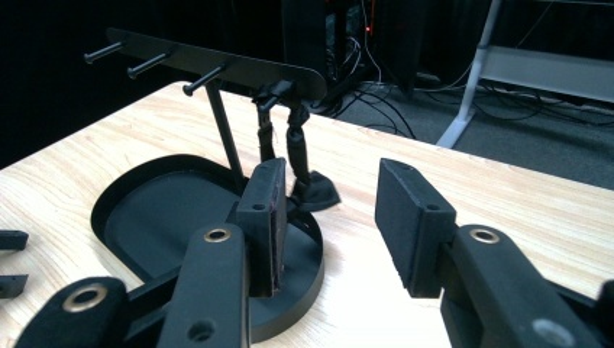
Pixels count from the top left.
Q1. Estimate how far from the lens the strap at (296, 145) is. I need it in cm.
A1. 24.3 centimetres.

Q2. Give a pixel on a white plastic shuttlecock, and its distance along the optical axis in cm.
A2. White plastic shuttlecock not found.

